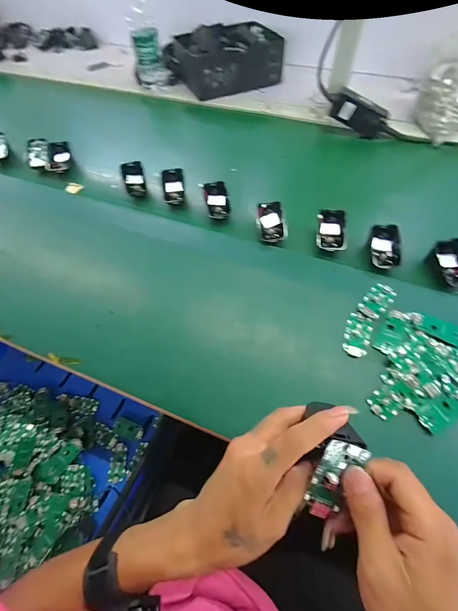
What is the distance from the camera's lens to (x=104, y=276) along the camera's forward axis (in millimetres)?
518

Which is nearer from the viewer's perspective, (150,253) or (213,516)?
(213,516)

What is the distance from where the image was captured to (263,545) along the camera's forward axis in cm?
20.9

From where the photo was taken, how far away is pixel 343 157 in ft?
2.225

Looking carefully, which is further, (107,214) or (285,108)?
(285,108)

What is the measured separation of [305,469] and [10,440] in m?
0.600

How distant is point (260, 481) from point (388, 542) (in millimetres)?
90

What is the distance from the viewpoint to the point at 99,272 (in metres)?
0.517

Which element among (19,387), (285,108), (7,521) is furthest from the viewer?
(285,108)

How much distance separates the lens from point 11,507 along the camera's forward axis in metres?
0.491

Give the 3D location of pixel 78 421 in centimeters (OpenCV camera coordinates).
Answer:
(-30.3, 23.5, 57.3)

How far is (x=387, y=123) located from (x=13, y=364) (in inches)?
37.65

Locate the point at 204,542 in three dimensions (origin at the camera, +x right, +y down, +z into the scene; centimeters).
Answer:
(-1.8, 17.7, 21.3)

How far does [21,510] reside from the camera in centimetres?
48.7

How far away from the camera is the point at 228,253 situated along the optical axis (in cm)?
55.0

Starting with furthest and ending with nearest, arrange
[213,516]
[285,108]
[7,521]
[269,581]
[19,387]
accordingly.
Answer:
1. [285,108]
2. [19,387]
3. [7,521]
4. [269,581]
5. [213,516]

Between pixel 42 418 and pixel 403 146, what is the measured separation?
98.3cm

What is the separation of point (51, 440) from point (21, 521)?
0.126 m

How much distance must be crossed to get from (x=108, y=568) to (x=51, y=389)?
1.565 ft

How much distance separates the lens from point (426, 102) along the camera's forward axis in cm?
59.0

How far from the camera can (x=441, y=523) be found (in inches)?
7.08

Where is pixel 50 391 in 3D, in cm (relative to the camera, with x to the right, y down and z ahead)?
(-38.4, 18.6, 61.3)

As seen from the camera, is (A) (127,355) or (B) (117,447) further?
(B) (117,447)
